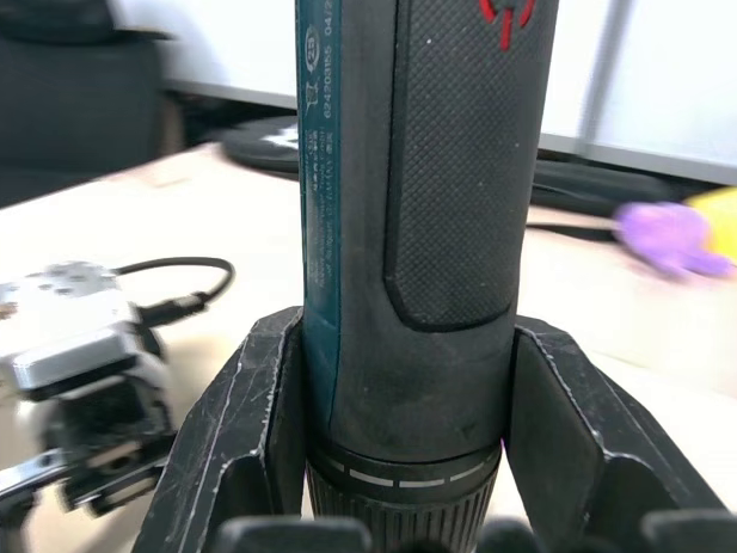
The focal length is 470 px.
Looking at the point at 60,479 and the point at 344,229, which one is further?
the point at 60,479

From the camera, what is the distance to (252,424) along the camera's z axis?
6.1 centimetres

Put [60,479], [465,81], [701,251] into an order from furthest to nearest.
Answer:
[701,251]
[60,479]
[465,81]

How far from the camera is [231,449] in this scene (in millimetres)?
58

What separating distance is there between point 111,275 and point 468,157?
0.229 m

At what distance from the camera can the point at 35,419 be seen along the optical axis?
17.4cm

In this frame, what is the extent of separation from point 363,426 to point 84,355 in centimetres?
14.2

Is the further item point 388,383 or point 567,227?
point 567,227

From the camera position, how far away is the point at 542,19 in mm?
62

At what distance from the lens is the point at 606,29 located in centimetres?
72.1

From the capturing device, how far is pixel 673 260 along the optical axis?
45.5 centimetres

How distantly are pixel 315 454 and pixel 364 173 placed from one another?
0.050 m

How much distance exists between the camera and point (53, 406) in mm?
170

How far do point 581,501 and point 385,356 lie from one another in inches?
1.27

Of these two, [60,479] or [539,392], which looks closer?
[539,392]

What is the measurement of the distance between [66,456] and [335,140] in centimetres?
17.4

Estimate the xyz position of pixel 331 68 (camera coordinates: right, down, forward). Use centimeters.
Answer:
(-0.5, -2.7, 6.1)

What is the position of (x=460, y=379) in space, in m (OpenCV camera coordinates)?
(0.014, 0.016, 0.072)

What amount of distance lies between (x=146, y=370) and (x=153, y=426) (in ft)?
0.074

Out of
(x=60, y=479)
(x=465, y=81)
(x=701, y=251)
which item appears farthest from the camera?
(x=701, y=251)

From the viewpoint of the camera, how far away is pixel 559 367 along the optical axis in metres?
0.070

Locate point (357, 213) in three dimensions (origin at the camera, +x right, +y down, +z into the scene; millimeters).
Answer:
(-1, -9, 64)

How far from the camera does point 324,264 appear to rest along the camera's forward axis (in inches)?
2.73
